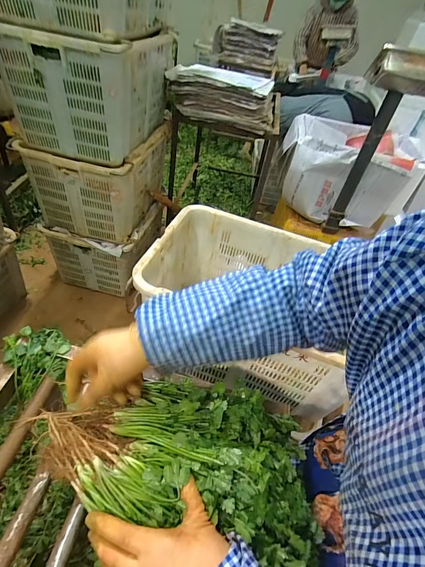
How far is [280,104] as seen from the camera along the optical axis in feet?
7.50

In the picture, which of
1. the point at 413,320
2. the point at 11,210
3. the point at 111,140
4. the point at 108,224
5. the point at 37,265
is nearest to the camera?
the point at 413,320

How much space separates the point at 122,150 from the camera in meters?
1.27

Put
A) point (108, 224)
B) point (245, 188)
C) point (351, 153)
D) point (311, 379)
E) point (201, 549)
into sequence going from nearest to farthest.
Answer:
1. point (201, 549)
2. point (311, 379)
3. point (108, 224)
4. point (351, 153)
5. point (245, 188)

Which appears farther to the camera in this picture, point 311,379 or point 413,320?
point 311,379

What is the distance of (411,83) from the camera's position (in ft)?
4.02

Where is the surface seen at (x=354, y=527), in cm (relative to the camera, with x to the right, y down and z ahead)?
(11.7, 20.3, 23.4)

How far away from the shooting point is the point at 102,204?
4.294 ft

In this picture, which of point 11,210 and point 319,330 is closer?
point 319,330

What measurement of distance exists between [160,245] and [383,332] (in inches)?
26.89

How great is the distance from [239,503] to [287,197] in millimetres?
1576

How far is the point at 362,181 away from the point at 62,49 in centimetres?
132.1

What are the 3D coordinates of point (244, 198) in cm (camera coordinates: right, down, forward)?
(26.9, -70.4, 275.0)

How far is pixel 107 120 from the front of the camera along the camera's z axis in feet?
3.70

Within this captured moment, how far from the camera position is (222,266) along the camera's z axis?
3.887ft

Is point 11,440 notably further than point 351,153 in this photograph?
No

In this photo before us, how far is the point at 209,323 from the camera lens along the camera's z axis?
349 mm

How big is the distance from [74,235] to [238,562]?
1.44 metres

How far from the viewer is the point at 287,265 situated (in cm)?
37.7

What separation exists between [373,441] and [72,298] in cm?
164.9

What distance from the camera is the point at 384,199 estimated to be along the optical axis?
1.62 metres

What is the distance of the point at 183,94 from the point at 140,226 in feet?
2.00

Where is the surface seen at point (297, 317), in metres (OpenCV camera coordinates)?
(0.102, 0.044, 0.372)
